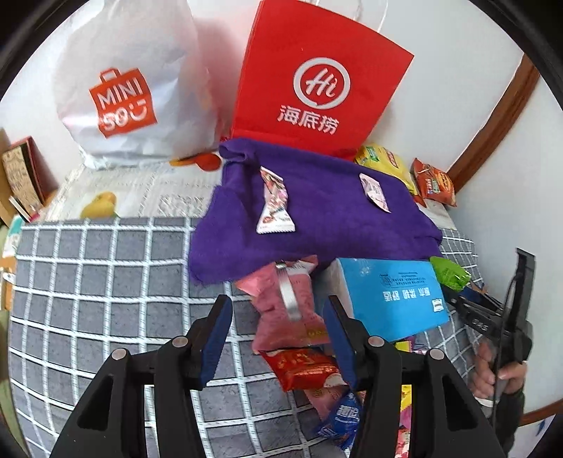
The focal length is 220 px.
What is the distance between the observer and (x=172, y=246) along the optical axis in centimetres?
20.7

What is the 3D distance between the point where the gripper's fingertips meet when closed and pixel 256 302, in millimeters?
58

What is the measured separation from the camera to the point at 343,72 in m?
0.222

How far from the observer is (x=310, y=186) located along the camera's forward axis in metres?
0.330

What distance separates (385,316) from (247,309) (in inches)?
5.11

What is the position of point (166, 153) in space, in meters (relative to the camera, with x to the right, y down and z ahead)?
(-0.164, -0.134, 0.270)

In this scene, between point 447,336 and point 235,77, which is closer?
point 447,336

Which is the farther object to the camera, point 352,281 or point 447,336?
point 447,336

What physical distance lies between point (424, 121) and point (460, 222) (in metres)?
0.367

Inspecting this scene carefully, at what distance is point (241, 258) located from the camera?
0.192m

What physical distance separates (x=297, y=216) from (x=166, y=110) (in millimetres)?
223

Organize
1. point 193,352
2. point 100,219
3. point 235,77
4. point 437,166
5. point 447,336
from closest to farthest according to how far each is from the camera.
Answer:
point 193,352, point 100,219, point 447,336, point 235,77, point 437,166

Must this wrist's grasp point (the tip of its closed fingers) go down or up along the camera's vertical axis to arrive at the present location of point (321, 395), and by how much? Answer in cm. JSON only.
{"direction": "down", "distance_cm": 9.5}

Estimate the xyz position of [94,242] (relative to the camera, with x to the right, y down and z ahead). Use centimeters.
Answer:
(-20.0, -0.2, 17.4)

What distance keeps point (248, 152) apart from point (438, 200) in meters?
0.540

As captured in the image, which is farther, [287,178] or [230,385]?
[287,178]

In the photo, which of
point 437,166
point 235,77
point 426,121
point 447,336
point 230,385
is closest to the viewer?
point 230,385

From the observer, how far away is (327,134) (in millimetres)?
314

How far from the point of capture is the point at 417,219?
1.095 ft

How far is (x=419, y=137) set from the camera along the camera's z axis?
1.412 feet

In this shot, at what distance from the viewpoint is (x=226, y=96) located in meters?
0.313

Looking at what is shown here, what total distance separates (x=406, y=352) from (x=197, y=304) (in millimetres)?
175

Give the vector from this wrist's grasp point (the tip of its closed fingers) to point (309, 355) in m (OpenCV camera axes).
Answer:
(0.028, 0.059, 0.035)

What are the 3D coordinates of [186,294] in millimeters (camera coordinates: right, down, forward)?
(-85, 47, 189)

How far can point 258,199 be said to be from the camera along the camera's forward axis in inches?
11.11

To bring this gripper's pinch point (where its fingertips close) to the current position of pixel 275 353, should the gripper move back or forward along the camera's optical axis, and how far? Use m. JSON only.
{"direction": "forward", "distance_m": 0.038}

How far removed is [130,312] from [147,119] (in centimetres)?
22.8
